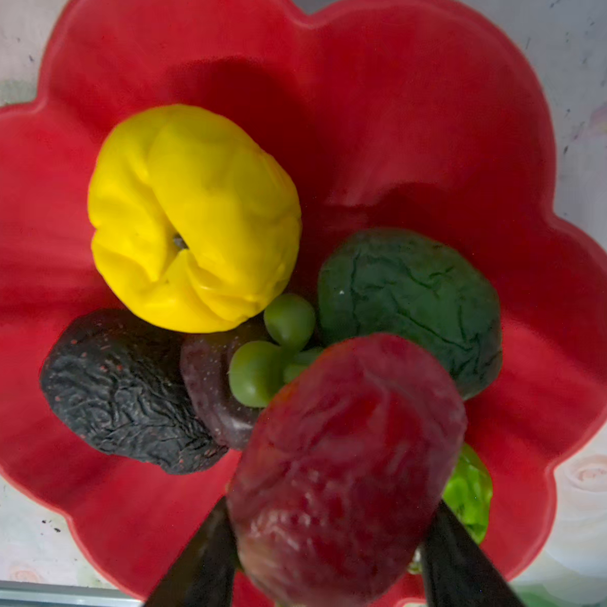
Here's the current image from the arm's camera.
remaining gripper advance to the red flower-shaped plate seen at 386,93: 6.8 cm
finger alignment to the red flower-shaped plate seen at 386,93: right 2.2 cm, up 9.6 cm
